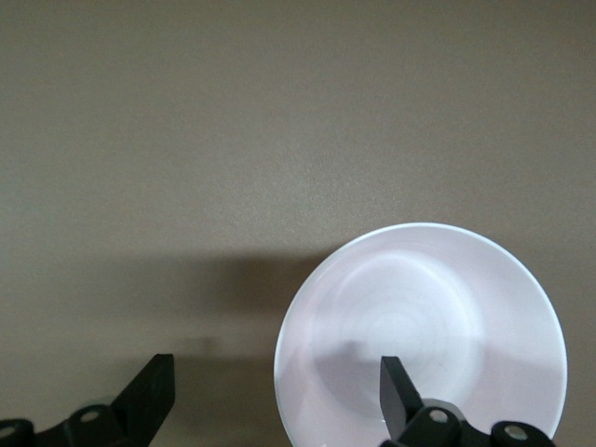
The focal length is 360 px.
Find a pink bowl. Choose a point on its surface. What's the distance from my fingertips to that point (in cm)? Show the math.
Where the fingertips would meet: pixel (278, 364), depth ≈ 16.4 cm
Pink bowl: pixel (419, 318), depth ≈ 18.6 cm
Ahead = object depth − fingertip depth = 18.6 − 16.4 = 2.2 cm
Right of the fingertips ≈ 7.2 cm
Down from the fingertips ≈ -1.6 cm
Straight-line distance = √(ahead² + right² + down²) = √(2.2² + 7.2² + (-1.6)²) = 7.7 cm
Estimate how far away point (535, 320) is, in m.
0.154
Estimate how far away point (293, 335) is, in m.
0.165
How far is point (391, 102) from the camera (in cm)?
19.2
